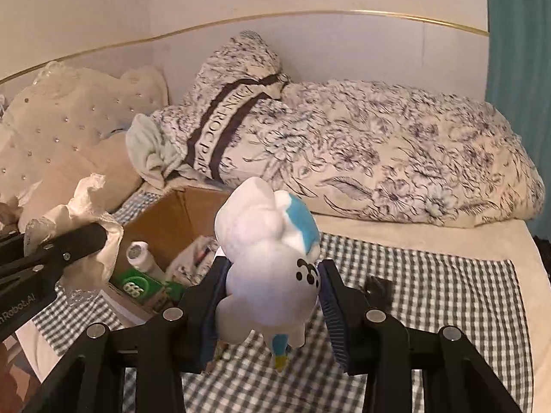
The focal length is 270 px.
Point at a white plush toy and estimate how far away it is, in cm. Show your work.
Pixel: (269, 234)
Opposite edges: (227, 274), (318, 274)
Size in pixels = 318 - 227 = 91 px
True size: about 3.6 cm
Distance = focal length * true size / size in pixels = 270 * 3.6 / 91 = 10.7 cm
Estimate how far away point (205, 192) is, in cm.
50.7
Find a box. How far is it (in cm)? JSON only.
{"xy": [183, 217], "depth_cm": 55.3}
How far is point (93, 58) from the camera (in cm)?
118.3
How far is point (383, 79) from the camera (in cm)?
108.6
